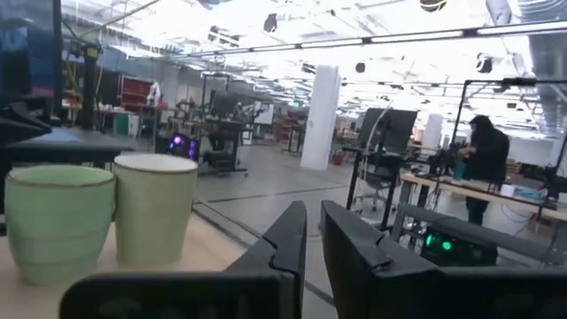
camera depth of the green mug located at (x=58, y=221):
0.26 meters
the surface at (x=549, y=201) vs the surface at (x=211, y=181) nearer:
the surface at (x=549, y=201)
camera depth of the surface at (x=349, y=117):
5.04 meters
